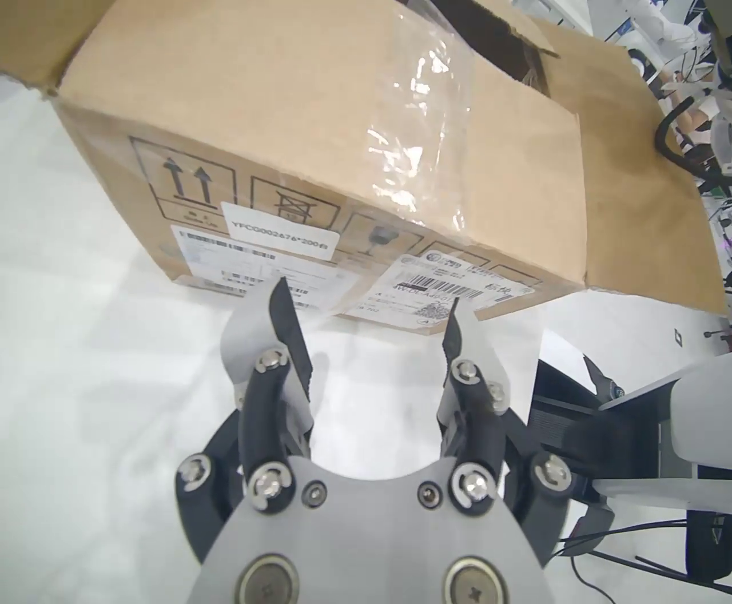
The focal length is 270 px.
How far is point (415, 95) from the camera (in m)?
0.123
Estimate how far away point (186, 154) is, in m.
0.086
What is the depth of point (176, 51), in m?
0.082
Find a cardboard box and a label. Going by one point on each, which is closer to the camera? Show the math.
Cardboard box: at (339, 145), depth ~ 10.1 cm
Label: at (247, 225), depth ~ 12.3 cm
Comparison: 10.1 < 12.3
Closer to the camera: cardboard box
